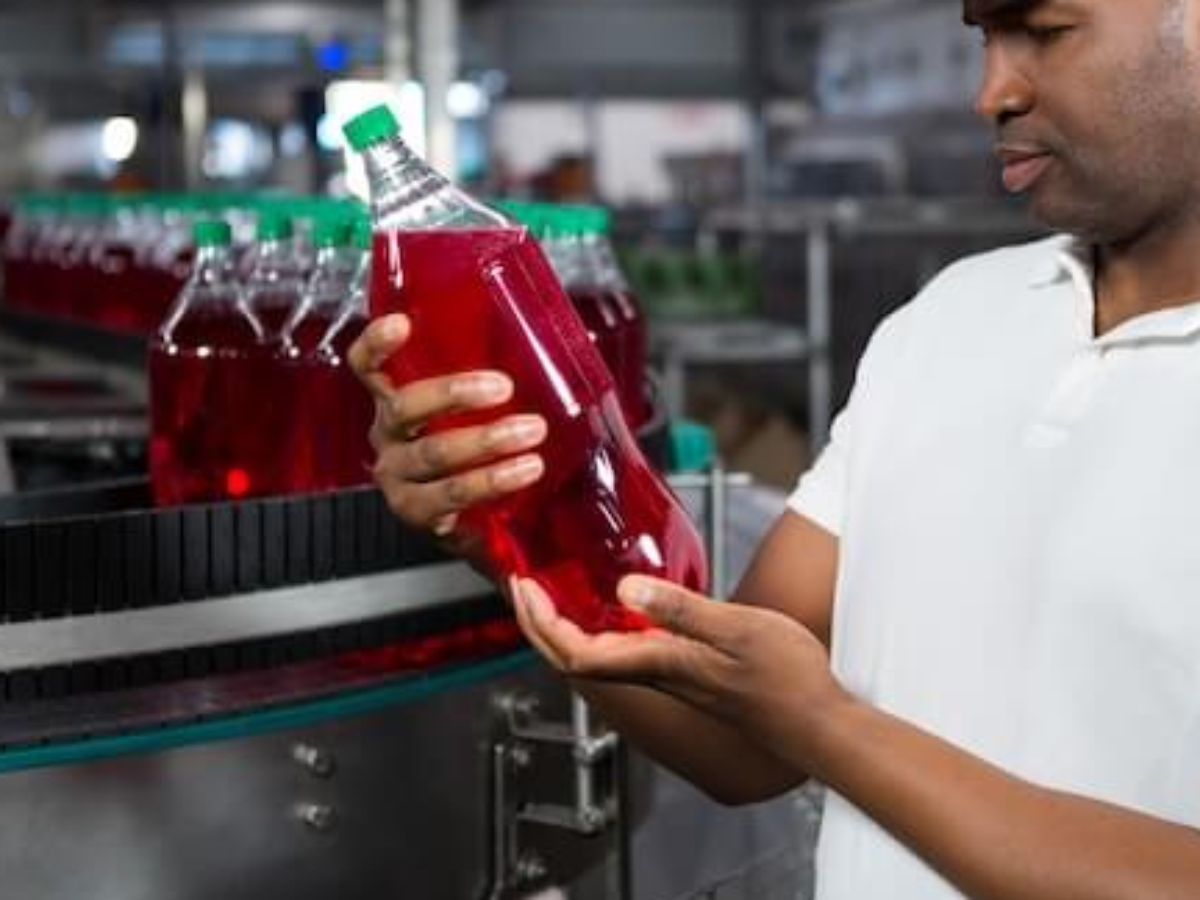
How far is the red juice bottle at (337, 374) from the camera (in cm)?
157.0
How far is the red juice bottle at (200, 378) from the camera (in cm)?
163.8
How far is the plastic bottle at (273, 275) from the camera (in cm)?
167.4
